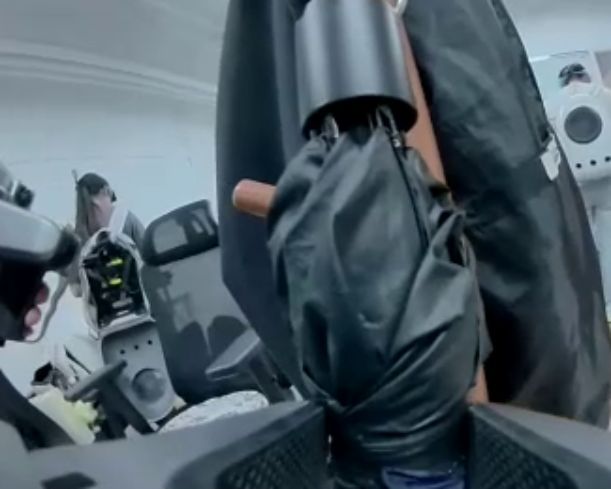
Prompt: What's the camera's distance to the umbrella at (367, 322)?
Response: 7.8 cm.

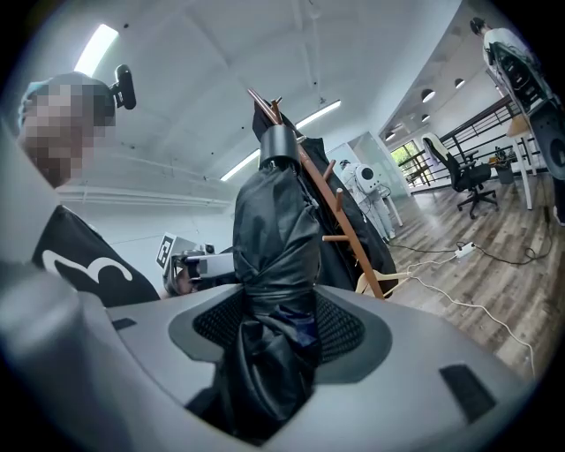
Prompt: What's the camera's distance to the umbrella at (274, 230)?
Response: 9.2 cm.

